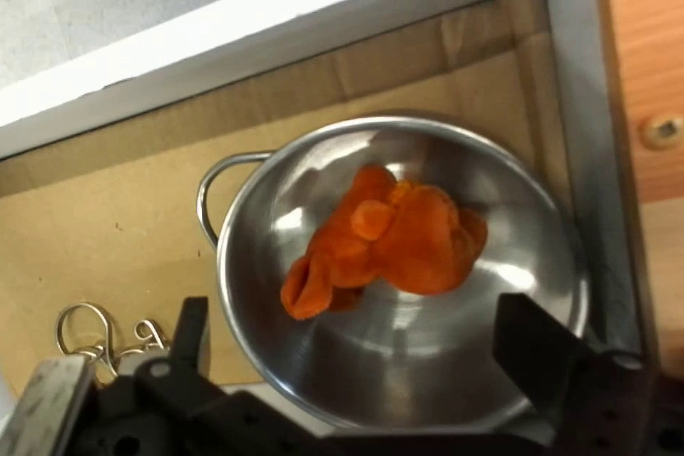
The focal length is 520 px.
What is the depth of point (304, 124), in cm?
22.3
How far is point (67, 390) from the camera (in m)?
0.103
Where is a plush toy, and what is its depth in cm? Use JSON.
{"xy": [399, 236], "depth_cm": 17.7}
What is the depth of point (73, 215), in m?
0.280
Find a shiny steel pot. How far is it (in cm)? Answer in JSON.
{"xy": [386, 365], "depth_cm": 21.0}
